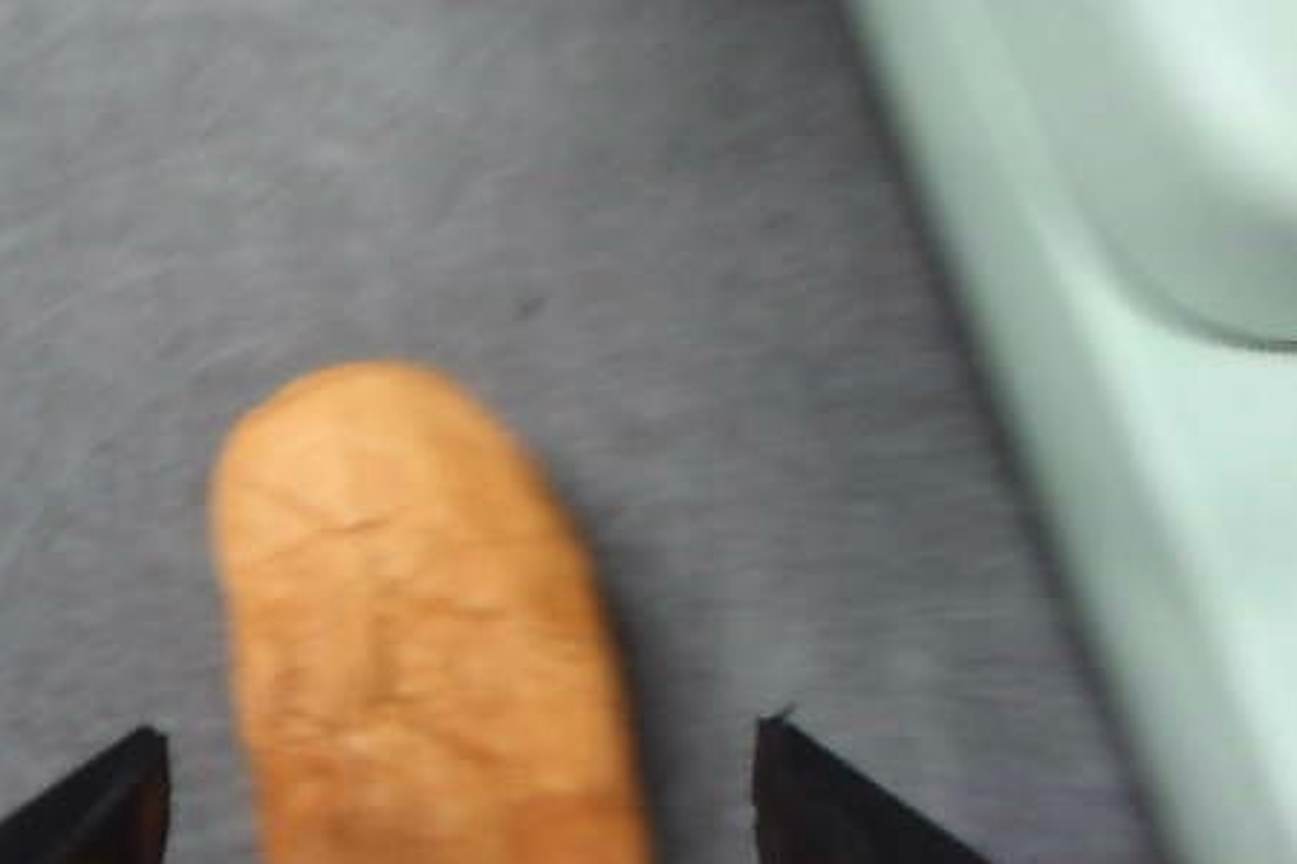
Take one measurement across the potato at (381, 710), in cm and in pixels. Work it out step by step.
True size ≈ 5.0 cm
Edges: (245, 737), (616, 666)
Apparent size = √((616 − 245)² + (737 − 666)²) = 378 px
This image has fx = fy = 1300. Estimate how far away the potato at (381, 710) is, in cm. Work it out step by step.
Depth = focal length × true size ÷ apparent size = 1300 × 5.0 ÷ 378 = 17.2 cm
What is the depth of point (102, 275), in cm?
23.0
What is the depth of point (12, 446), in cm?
21.8
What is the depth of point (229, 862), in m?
0.199
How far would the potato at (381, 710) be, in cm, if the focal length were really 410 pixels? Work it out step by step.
Depth = focal length × true size ÷ apparent size = 410 × 5.0 ÷ 378 = 5.4 cm
